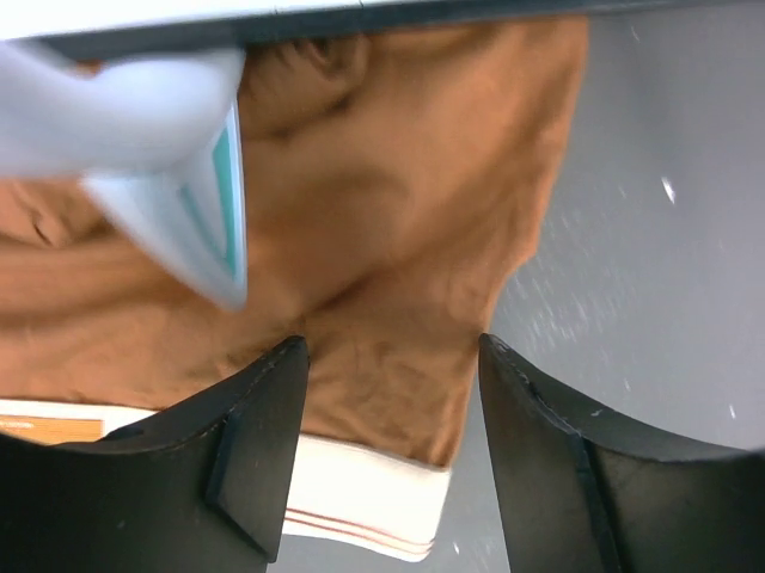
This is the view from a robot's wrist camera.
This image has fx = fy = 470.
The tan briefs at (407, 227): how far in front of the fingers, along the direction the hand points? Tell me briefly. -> Something like 23 mm.
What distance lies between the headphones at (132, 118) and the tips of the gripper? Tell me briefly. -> Estimated at 96 mm.
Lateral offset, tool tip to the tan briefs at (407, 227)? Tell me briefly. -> Something like 4 mm to the right.
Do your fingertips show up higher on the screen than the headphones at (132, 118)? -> No.
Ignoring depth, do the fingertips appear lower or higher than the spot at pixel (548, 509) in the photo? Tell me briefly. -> In the photo, the fingertips appear higher than the spot at pixel (548, 509).
